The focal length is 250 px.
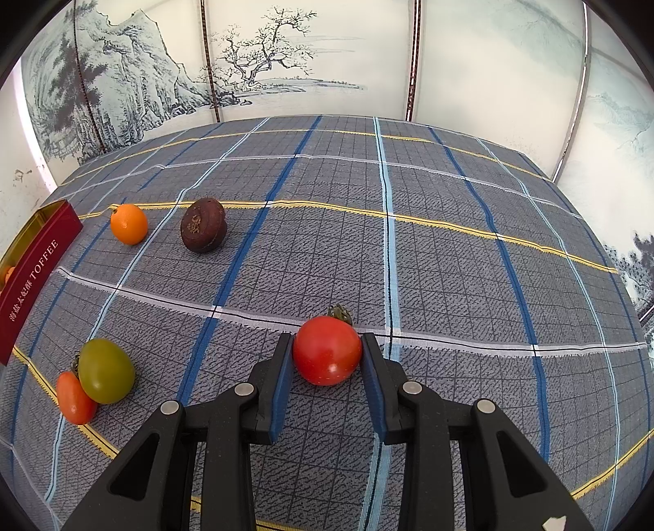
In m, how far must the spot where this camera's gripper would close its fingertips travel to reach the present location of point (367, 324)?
0.025

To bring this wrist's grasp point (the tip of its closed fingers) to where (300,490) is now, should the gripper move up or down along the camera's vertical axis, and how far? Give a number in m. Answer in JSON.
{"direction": "down", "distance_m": 0.058}

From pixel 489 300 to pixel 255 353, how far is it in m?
0.152

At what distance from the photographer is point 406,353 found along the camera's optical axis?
4.89 inches

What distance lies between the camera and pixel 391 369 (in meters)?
0.093

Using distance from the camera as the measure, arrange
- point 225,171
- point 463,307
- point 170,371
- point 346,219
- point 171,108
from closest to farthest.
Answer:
point 170,371, point 463,307, point 346,219, point 225,171, point 171,108

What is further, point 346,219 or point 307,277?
point 346,219

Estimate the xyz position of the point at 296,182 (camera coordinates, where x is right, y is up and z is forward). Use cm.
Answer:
(-2.9, 9.4, 23.4)

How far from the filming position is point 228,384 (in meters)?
0.114

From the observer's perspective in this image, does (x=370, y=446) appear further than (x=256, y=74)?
No

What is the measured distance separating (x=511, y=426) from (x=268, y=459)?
99 mm

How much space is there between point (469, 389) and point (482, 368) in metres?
0.016

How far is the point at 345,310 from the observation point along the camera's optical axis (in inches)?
5.57

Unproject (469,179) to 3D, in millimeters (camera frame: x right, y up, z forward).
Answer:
(173, 118, 250)

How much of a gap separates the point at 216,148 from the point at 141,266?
243 millimetres

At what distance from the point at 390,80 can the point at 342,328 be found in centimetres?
57.1

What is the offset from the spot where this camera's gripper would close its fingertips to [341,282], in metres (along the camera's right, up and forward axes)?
(0.009, 0.033, 0.026)

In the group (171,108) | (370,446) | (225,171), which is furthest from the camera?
(171,108)

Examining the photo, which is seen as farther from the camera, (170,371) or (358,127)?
(358,127)

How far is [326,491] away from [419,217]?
20.1 cm

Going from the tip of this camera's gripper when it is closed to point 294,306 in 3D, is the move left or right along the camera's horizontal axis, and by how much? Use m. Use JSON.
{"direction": "left", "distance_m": 0.019}

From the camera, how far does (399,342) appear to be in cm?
12.8

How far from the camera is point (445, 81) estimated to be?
1.258ft

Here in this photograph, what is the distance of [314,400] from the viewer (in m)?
0.109

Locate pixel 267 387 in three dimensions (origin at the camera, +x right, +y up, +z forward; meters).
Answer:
(-0.020, -0.038, 0.080)

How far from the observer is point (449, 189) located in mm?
231

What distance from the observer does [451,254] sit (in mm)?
170
